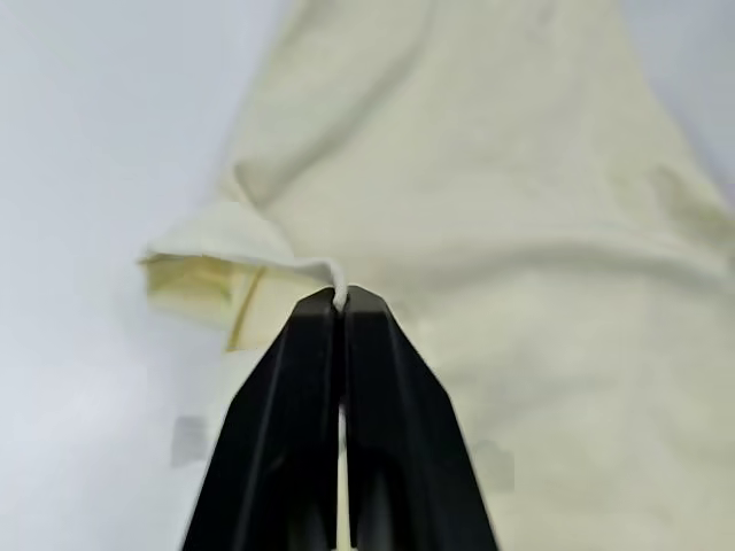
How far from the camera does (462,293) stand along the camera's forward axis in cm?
17.4

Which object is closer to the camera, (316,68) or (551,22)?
(316,68)

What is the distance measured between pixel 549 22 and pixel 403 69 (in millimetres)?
144

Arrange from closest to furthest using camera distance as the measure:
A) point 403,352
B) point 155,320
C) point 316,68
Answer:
point 403,352 → point 155,320 → point 316,68

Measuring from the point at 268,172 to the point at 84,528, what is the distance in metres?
0.15

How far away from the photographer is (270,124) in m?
0.17

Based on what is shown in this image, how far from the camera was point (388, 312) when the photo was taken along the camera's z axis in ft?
0.25

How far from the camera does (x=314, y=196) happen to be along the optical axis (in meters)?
0.17

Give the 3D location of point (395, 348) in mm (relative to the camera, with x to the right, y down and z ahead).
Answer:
(6, 11, 68)

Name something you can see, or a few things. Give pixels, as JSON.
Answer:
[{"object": "sleeve", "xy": [201, 270]}]

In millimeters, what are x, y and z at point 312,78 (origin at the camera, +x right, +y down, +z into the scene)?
(-28, -113, 184)

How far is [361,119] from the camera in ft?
0.61

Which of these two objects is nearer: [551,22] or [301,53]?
[301,53]

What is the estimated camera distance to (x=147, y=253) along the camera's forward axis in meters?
0.14

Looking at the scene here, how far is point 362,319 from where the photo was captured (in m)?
0.07

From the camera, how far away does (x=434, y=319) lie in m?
0.17

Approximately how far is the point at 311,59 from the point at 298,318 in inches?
6.85
